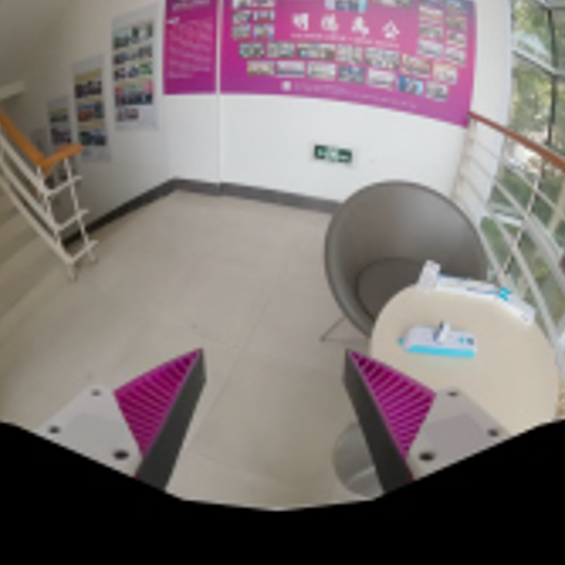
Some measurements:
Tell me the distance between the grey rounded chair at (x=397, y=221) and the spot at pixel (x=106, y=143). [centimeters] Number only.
345
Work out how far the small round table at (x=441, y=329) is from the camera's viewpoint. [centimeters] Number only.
58
